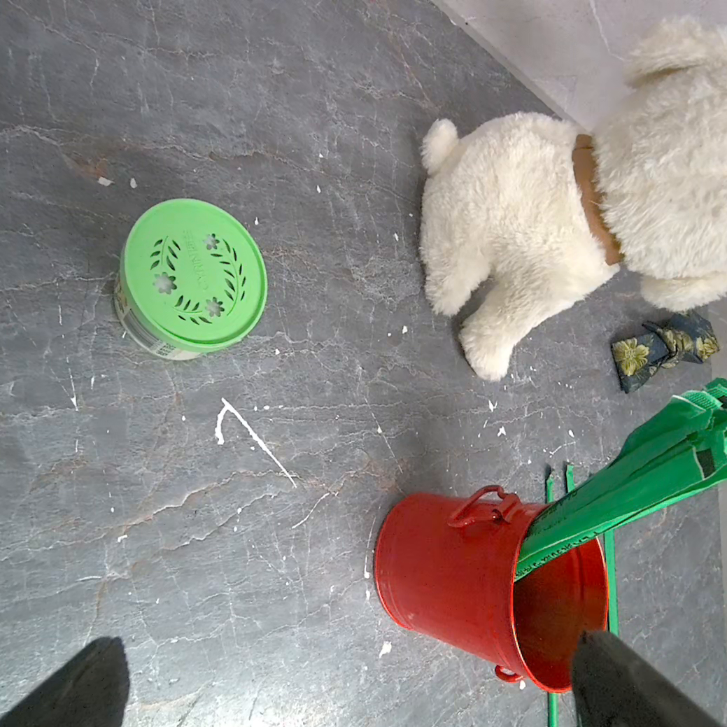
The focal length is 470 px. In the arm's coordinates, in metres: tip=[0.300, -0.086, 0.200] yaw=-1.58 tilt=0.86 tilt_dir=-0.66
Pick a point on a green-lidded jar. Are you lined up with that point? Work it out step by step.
Green-lidded jar: at (194, 280)
Going straight down, the gripper lands at: (149, 562)
Offset right in the image ≈ 0.000 m
Offset up in the image ≈ 0.125 m
Image right, in the arm's axes = (cos(yaw), sin(yaw)) = (cos(-1.58), sin(-1.58)) = (-0.009, -1.000)
Image up, in the arm's axes = (-sin(yaw), cos(yaw)) = (1.000, -0.009)
Move = offset right * image right + offset up * image up = 0.000 * (-0.009, -1.000) + 0.125 * (1.000, -0.009) = (0.125, -0.001) m
Goal = tip + move = (0.300, -0.086) + (0.125, -0.001) = (0.425, -0.087) m
Length of the move = sqrt(0.125^2 + (-0.001)^2) = 0.125 m
Lined up (within 0.02 m)? 0.125 >= 0.02, so no
